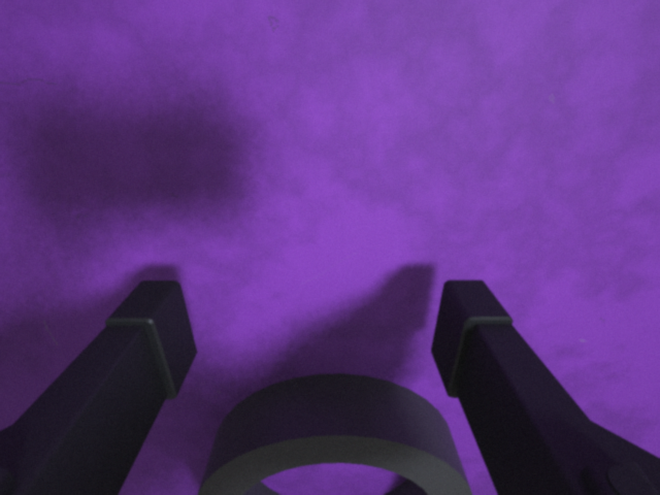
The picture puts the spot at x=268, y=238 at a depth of 3.8 inches.
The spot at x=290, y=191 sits 3.6 inches from the camera.
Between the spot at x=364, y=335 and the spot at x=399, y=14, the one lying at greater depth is the spot at x=364, y=335.
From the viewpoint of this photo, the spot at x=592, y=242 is 3.9 inches away.
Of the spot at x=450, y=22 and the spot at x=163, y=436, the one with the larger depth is the spot at x=163, y=436.
